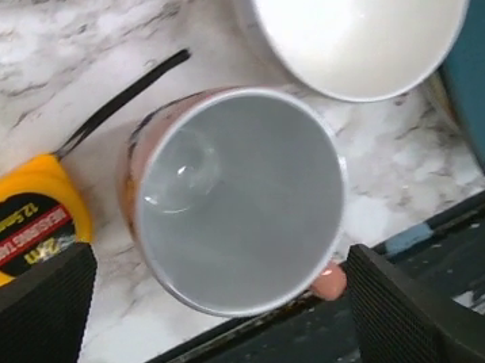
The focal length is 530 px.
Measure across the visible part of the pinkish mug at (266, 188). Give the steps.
Physical size ≈ 8.0 cm
Edge pixels: (134, 240), (340, 160)
Apparent size = sqrt((340 - 134)^2 + (240 - 160)^2) = 221 px
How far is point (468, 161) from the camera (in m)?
0.359
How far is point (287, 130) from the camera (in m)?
0.208
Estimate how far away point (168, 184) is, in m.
0.278
